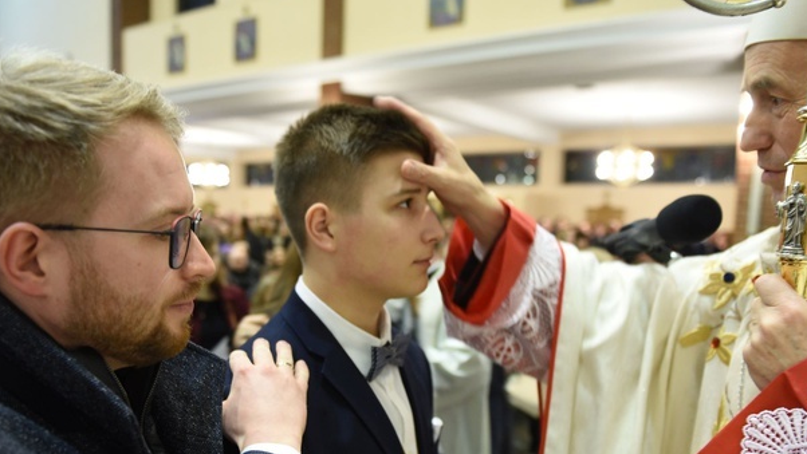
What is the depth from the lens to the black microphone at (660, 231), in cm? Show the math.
Edge pixels: (615, 257), (719, 203)
Actual span across the view ≈ 26.1 cm
Span in pixels = √((719 - 615)² + (257 - 203)²) = 117 px
Focal length ≈ 710 px
Distance = focal length × actual span / span in pixels = 710 × 26.1 / 117 = 158.4 cm
